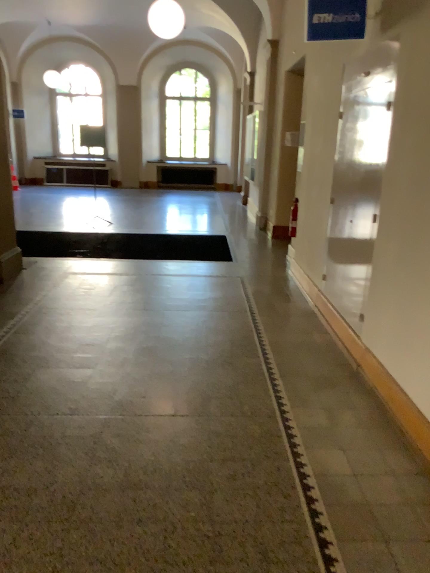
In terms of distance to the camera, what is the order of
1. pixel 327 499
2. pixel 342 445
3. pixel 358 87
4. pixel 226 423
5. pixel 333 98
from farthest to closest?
pixel 333 98
pixel 358 87
pixel 226 423
pixel 342 445
pixel 327 499

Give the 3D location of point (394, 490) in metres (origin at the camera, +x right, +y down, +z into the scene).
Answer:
(0.84, 0.98, 2.21)

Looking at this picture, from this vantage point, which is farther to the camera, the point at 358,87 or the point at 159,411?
the point at 358,87

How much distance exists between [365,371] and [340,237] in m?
1.15

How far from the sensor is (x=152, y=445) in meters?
2.49

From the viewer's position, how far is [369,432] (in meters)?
2.65

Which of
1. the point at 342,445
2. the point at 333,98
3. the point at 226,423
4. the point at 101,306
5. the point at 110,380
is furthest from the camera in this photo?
the point at 101,306

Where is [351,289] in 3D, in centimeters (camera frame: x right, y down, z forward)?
(102, 6, 351)

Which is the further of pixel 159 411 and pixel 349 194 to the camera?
pixel 349 194

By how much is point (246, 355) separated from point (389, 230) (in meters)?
1.40

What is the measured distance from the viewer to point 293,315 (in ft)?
14.6

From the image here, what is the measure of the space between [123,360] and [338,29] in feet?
9.16

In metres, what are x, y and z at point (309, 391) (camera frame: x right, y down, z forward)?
(0.61, 0.72, 3.06)

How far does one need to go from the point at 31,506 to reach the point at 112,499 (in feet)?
1.12

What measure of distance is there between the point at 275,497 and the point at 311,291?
2.80 meters

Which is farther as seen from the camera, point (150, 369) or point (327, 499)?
point (150, 369)

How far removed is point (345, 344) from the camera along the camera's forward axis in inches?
142

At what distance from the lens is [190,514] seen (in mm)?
2037

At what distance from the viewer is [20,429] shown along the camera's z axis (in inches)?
101

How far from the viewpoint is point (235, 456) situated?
2414 millimetres

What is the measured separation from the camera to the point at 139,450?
245cm

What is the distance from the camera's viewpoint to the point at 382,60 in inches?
121

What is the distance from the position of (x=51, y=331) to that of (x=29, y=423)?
4.50 feet
